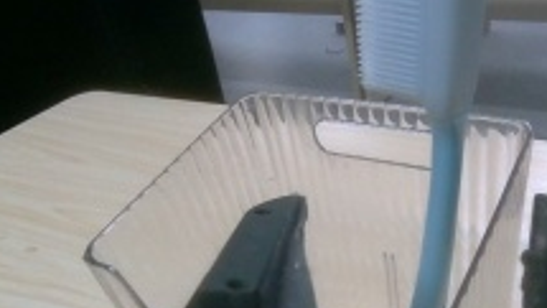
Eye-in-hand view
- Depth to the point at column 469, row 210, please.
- 18.2 cm.
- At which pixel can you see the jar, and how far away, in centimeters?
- I can't see the jar here.
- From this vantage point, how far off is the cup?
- The camera can't see the cup from here.
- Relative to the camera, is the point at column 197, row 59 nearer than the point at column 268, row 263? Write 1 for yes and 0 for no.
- 0
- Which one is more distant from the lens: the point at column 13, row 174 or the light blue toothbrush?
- The point at column 13, row 174.
